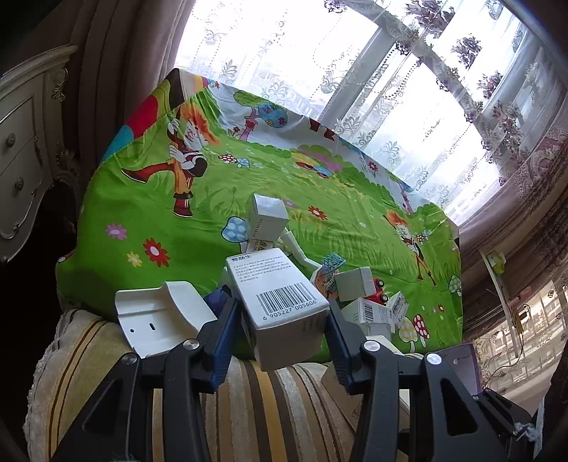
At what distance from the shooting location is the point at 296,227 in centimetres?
35.0

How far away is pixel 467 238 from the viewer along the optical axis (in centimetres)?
84.2

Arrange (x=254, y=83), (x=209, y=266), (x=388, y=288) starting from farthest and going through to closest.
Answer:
(x=254, y=83) → (x=388, y=288) → (x=209, y=266)

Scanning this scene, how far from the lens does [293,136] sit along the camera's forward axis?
576 millimetres

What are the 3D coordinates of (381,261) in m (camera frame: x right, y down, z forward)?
(0.203, 0.030, 0.408)

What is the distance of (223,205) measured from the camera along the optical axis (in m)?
0.31

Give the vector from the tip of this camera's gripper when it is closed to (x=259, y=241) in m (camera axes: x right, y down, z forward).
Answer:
(-0.025, -0.041, 0.143)

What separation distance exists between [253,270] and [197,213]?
0.609 ft

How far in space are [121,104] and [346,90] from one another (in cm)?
68.3

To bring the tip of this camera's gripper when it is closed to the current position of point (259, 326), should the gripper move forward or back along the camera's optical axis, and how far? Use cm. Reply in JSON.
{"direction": "back", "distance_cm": 3.8}

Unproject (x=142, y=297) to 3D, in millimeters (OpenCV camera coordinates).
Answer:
(-117, 44, 157)

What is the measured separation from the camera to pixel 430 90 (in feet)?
1.62

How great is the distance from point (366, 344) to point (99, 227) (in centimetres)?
23.8

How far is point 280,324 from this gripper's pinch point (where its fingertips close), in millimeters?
36

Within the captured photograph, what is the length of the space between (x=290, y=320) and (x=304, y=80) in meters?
0.73

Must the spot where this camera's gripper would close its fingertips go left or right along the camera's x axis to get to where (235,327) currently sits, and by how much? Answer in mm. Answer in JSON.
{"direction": "left", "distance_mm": 22}

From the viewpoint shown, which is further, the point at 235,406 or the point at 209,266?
the point at 209,266

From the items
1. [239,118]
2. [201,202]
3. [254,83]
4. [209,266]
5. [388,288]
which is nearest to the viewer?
[209,266]

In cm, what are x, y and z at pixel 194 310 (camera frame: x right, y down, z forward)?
(-7.5, 5.6, 17.5)

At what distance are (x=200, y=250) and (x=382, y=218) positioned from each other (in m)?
0.48

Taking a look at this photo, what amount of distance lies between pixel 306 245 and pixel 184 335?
22.8cm

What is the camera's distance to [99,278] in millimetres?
150

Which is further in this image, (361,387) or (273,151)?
(273,151)

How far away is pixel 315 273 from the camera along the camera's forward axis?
278mm

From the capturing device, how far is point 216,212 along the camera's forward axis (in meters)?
0.29

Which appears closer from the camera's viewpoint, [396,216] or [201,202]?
[201,202]

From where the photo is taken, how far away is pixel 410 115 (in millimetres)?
593
